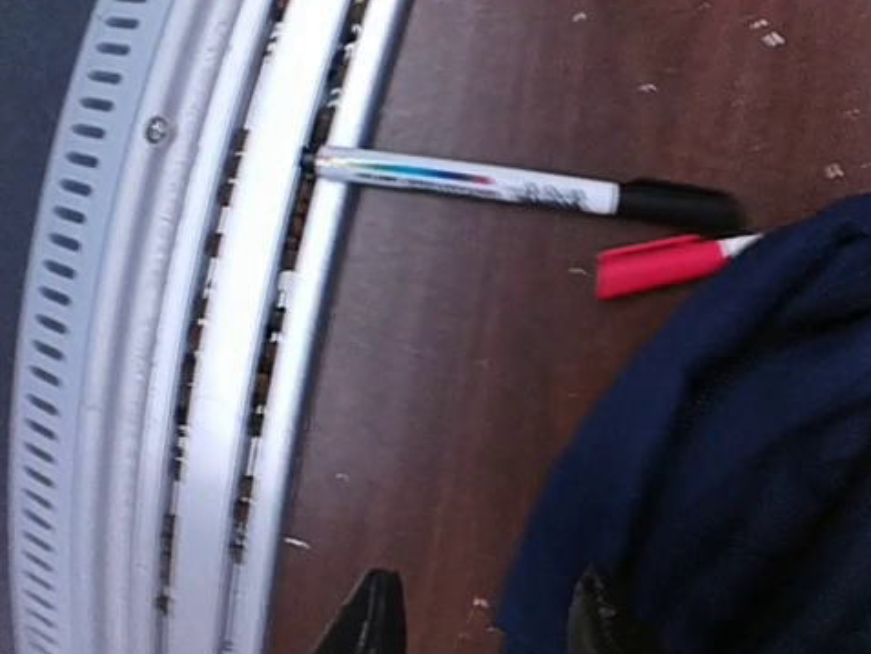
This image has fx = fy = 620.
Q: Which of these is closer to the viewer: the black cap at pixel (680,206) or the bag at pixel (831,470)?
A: the bag
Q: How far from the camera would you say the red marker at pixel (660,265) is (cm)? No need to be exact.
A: 19 cm
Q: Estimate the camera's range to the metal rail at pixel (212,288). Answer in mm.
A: 203 mm
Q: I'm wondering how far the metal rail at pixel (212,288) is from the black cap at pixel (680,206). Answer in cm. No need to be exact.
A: 16 cm
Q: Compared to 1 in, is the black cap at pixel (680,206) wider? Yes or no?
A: no
